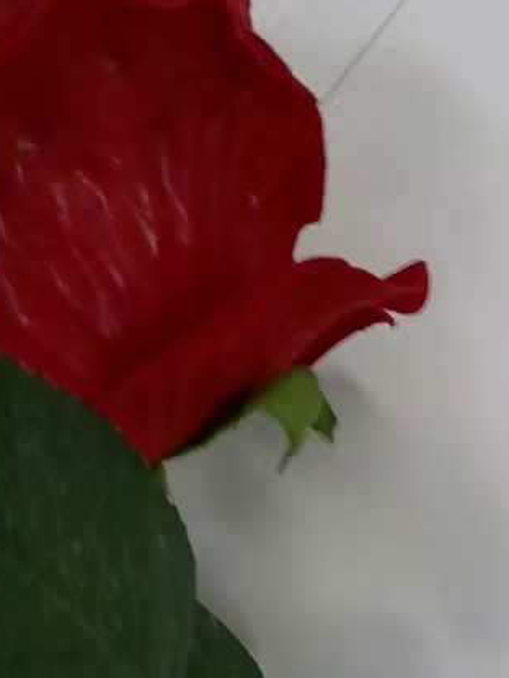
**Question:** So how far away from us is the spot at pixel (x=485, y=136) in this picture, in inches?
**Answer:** 4.7 in

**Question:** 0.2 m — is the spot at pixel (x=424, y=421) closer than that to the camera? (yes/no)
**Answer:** Yes

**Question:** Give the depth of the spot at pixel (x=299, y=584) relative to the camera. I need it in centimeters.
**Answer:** 11.3 cm

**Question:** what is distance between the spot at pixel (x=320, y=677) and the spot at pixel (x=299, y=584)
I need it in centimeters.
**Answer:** 1.8 cm

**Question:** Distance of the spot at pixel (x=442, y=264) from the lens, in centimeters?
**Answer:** 11.7 cm

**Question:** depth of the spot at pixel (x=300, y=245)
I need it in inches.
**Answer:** 4.6 in

